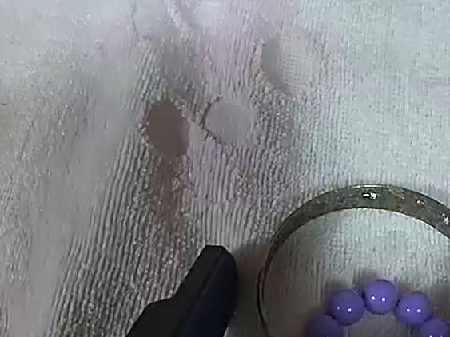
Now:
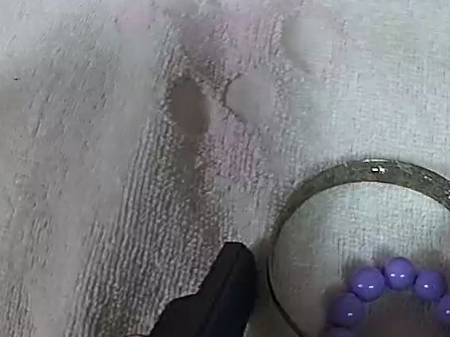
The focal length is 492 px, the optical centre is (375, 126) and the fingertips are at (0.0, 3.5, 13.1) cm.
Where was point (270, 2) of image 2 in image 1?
[250, 26]
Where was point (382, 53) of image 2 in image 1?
[363, 74]
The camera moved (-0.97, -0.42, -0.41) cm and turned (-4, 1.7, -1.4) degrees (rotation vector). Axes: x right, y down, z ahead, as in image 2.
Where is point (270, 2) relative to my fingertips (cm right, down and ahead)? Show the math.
In image 1: (250, 26)
Lens distortion: small
Without the rotation = (250, 26) rotated by (4, -1.7, 1.4) degrees = (235, -15)
Parallax in x = 235 - 270 = -35 px
Pixels from centre = 235 - 375 = -140 px
Depth = (focal length * move right - pixels from centre * move ahead) / parallax = (492 * (-0.97) - (-140) * (-0.41)) / (-35) = (-477.24 - 57.4) / (-35) = -534.64 / (-35) = 15.3 cm
Right of the camera ~ -3.4 cm
Down from the camera ~ -4.0 cm
Offset = (right, down, depth) - fingertips = (-3.4, -4.0, 15.3) - (0.0, 3.5, 13.1) = (-3.4, -7.5, 2.2) cm
Would the fingertips close on that exact spot? no
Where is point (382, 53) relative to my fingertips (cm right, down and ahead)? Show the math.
In image 1: (363, 74)
Lens distortion: small
Without the rotation = (363, 74) rotated by (4, -1.7, 1.4) degrees = (350, 38)
Parallax in x = 350 - 382 = -32 px
Pixels from centre = 350 - 375 = -25 px
Depth = (focal length * move right - pixels from centre * move ahead) / parallax = (492 * (-0.97) - (-25) * (-0.41)) / (-32) = (-477.24 - 10.25) / (-32) = -487.49 / (-32) = 15.2 cm
Right of the camera = (x - centre x) * depth / focal length = (382 - 375) * 15.2 / 492 = 0.2 cm
Down from the camera = (y - centre y) * depth / focal length = (53 - 126) * 15.2 / 492 = -2.3 cm
Offset = (right, down, depth) - fingertips = (0.2, -2.3, 15.2) - (0.0, 3.5, 13.1) = (0.2, -5.8, 2.1) cm
Would the fingertips close on that exact spot? no
